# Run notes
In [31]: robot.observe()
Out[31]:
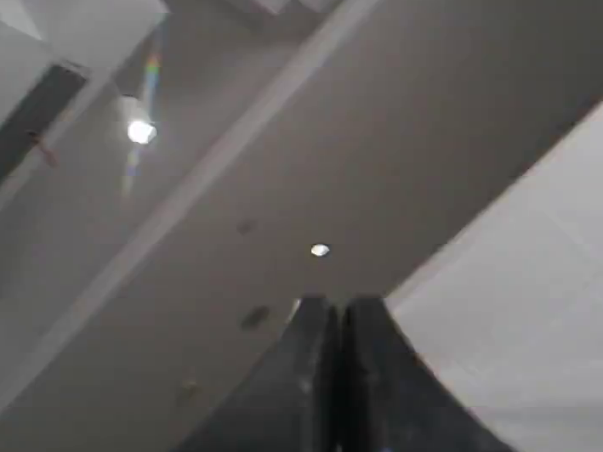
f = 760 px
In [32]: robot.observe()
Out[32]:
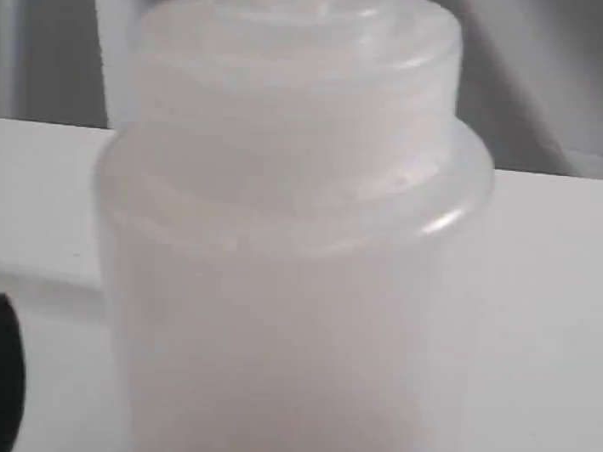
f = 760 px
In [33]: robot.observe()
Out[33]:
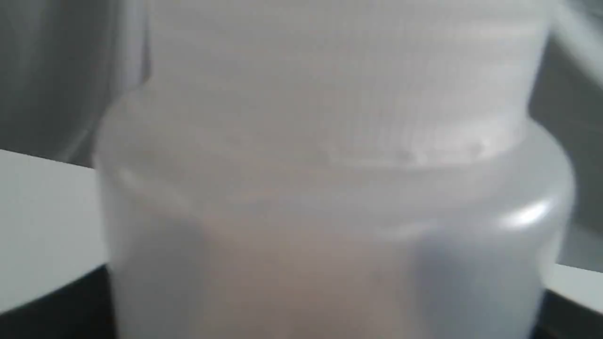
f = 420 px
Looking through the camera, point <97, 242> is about 1.5 ft away.
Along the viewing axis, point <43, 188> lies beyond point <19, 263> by 0.3 ft.
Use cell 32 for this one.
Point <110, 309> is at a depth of 1.0 ft.
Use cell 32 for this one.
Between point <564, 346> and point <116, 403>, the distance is 0.6 ft.
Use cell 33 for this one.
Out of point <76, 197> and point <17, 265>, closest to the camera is point <17, 265>.
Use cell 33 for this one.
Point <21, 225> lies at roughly 1.5 ft from the camera.
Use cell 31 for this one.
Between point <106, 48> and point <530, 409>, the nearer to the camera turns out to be point <530, 409>.
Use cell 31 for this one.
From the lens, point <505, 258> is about 5.2 ft away.
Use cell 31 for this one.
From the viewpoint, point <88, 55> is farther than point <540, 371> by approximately 5.2 ft.
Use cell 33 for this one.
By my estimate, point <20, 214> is 1.5 ft from the camera.
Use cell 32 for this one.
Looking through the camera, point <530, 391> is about 1.0 ft away.
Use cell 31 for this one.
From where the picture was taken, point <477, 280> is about 5.3 ft away.
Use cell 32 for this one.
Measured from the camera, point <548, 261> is 1.3 ft away.
